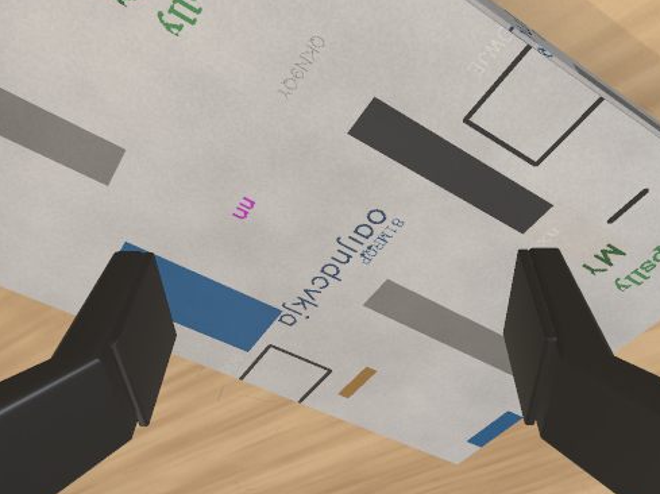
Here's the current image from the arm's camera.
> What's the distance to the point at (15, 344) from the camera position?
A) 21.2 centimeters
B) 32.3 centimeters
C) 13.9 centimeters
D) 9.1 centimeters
A
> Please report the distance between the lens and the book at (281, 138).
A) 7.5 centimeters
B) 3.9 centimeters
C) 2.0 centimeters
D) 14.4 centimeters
D
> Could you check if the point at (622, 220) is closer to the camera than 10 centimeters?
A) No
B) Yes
A
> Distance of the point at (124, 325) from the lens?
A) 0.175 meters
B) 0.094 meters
B
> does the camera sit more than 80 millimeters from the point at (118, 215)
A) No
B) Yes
B
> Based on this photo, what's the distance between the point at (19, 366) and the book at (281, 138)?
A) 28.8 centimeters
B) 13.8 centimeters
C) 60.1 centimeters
B
